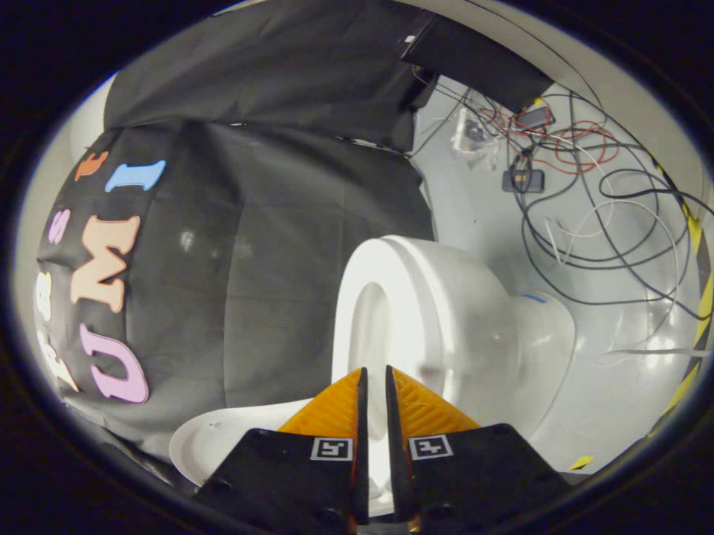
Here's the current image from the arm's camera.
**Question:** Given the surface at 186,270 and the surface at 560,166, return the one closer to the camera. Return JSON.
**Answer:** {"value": "surface at 560,166"}

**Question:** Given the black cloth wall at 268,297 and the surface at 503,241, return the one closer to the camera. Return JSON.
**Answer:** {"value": "surface at 503,241"}

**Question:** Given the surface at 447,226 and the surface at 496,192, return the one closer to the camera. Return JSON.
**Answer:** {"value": "surface at 496,192"}

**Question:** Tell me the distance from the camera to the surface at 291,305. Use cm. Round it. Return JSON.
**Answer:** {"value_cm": 67}

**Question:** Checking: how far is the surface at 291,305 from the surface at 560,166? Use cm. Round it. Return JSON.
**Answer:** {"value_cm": 76}

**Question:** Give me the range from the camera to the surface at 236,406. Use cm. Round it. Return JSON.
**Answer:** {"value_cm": 52}

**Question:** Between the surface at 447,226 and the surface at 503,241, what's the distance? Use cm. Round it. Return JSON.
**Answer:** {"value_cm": 23}

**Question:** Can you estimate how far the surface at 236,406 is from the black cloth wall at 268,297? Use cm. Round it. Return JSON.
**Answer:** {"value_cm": 39}

